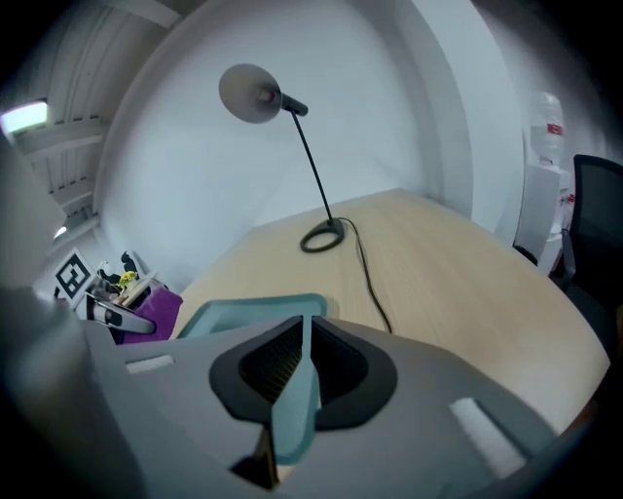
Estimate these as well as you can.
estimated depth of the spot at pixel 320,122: 61 centimetres
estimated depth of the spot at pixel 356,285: 26 centimetres
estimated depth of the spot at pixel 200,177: 82 centimetres
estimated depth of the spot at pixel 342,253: 36 centimetres
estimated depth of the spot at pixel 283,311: 25 centimetres
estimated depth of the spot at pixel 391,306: 19 centimetres
